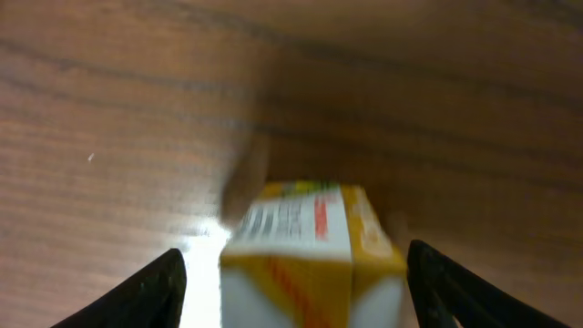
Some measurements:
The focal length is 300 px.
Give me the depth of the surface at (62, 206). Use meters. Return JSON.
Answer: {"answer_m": 0.121}
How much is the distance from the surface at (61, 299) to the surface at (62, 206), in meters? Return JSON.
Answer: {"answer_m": 0.043}
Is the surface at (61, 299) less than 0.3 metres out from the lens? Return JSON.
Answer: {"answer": true}
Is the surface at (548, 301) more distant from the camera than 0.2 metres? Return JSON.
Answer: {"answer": false}
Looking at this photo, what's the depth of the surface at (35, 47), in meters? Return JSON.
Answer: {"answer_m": 0.111}
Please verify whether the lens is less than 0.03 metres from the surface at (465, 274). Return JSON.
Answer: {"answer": false}
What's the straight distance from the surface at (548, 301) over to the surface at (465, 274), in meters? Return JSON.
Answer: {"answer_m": 0.071}
